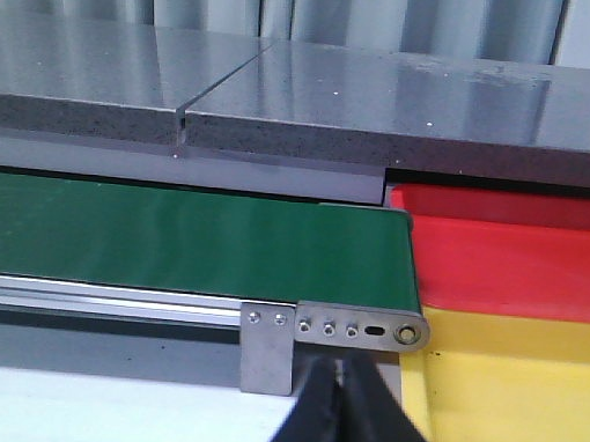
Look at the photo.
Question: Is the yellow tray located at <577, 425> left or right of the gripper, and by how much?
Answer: Just about 14.5 centimetres right.

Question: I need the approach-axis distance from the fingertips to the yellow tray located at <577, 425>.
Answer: Around 20.1 centimetres forward.

